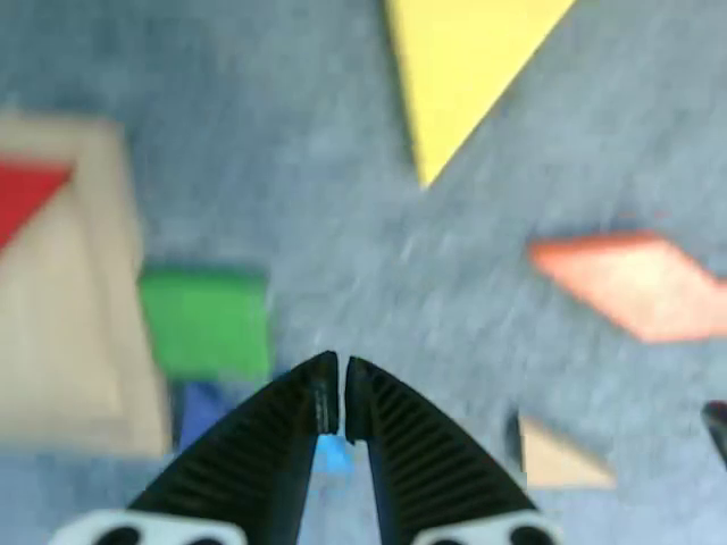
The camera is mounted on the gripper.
Is pixel (255,460) or is pixel (219,45) the farther one from the camera?
My answer is pixel (219,45).
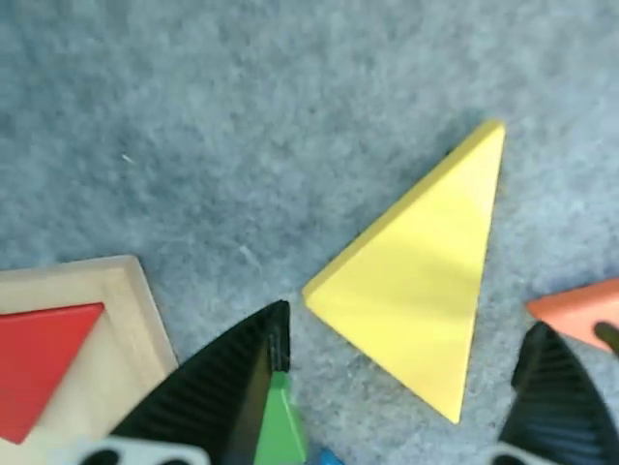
Is pixel (213,328) or is pixel (116,166) the farther one from the camera?
My answer is pixel (213,328).
